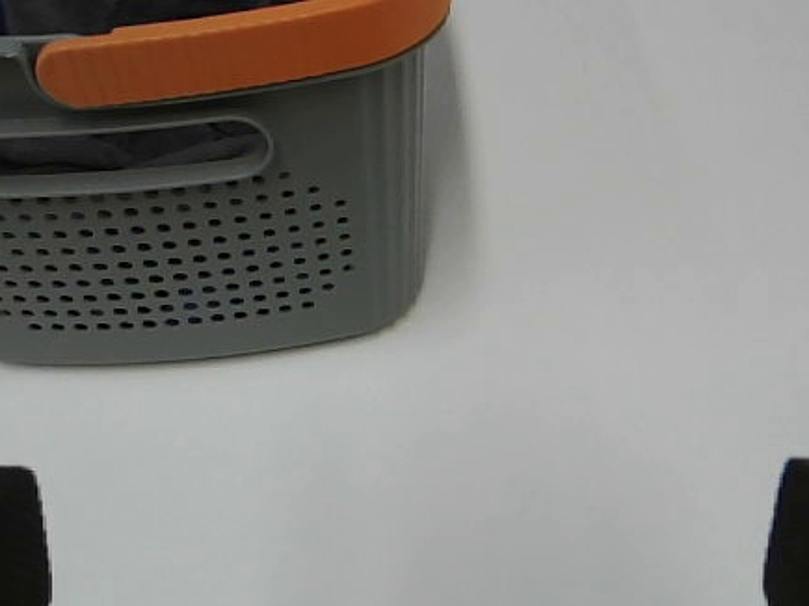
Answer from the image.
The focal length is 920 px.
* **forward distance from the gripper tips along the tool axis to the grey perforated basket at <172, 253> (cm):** 26
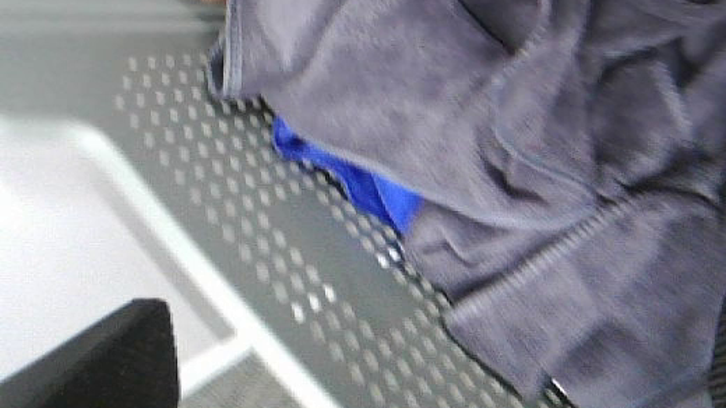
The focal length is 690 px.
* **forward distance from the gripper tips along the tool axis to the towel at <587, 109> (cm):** 18
